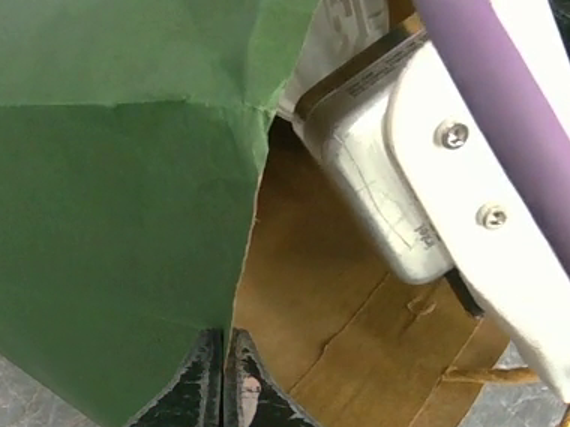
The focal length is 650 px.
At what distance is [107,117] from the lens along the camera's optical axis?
0.379ft

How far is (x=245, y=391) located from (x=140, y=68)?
0.058 meters

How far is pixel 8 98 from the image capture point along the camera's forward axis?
0.133 metres

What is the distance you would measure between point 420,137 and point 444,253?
2.4 centimetres

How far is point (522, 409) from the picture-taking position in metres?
0.405

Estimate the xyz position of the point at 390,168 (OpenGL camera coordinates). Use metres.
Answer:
(0.019, 0.008, -0.120)

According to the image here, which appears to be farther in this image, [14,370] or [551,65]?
[14,370]

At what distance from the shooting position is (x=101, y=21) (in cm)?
12.7

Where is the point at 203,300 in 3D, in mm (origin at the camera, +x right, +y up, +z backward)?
(-17, -18, -129)

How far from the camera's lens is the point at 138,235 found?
0.423 ft

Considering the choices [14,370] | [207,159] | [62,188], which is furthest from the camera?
[14,370]

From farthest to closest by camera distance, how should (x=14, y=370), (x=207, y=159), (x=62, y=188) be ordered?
1. (x=14, y=370)
2. (x=62, y=188)
3. (x=207, y=159)

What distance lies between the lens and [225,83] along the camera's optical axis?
10.3 centimetres

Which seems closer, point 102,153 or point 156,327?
point 102,153

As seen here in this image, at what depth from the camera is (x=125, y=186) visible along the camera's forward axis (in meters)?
0.123

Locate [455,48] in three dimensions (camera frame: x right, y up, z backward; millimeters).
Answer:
(21, 20, -84)

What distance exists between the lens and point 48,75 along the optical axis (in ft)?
0.421

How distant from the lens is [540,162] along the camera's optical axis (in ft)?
0.261

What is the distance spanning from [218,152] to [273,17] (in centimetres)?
2.3

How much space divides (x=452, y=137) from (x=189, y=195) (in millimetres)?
46

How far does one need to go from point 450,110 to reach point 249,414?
0.197 feet

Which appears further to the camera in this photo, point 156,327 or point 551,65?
point 156,327

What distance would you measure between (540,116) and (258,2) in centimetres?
5.0
